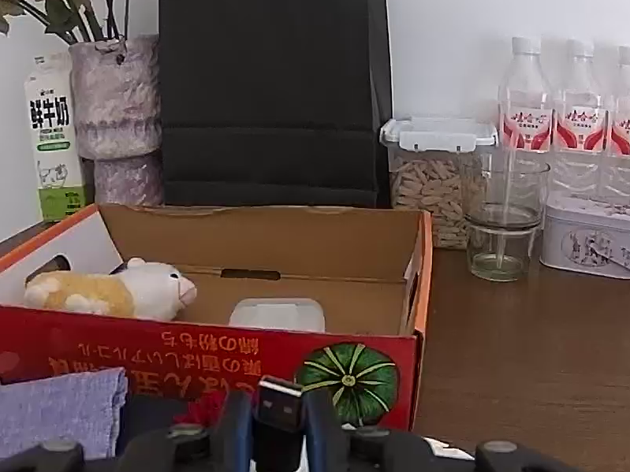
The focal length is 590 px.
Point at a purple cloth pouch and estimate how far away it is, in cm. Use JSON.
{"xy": [16, 426], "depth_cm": 28.9}
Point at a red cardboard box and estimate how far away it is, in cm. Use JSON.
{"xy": [196, 358], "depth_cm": 33.6}
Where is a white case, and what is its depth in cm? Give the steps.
Location: (277, 314)
Edges: (232, 311), (324, 316)
Span in pixels = √((324 − 232)² + (316 − 311)²) = 92 px
Physical span ≈ 6.1 cm
Depth = focal length × physical span ÷ span in pixels = 590 × 6.1 ÷ 92 = 39.1 cm
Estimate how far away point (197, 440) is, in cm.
9.8
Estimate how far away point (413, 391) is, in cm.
31.3
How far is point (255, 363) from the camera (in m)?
0.328
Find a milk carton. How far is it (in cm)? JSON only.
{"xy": [50, 138], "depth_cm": 74.0}
